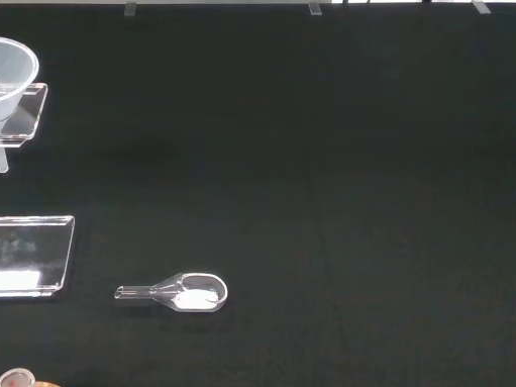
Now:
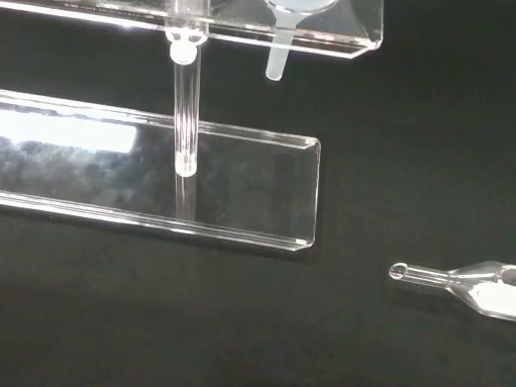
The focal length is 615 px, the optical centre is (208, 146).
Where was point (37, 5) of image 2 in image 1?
out of view
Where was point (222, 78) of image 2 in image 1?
[4, 185]
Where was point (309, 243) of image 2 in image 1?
[59, 286]
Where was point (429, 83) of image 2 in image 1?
[159, 167]
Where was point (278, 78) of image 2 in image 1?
[6, 170]
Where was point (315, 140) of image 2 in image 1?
[71, 217]
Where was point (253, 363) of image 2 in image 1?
hidden
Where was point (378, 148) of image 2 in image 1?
[118, 215]
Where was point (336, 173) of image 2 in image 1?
[86, 237]
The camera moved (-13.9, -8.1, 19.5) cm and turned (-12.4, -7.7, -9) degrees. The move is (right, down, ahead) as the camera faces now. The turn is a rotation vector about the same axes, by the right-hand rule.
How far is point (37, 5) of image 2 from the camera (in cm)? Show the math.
Same point in image 1: out of view, so can't triangulate
Depth by eye ≈ 30.0 cm
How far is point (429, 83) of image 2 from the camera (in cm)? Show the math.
Same point in image 1: (159, 167)
Lens distortion: small
Without the rotation = (159, 167) rotated by (12.4, 7.7, 9) degrees = (250, 32)
Shift in x = 250 - 429 = -179 px
Pixels from centre = 250 - 208 = 42 px
Depth = (focal length × move right - pixels from centre × move ahead) / shift = (615 × (-13.9) - 42 × 19.5) / (-179) = (-8548.5 - 819) / (-179) = -9367.5 / (-179) = 52.3 cm
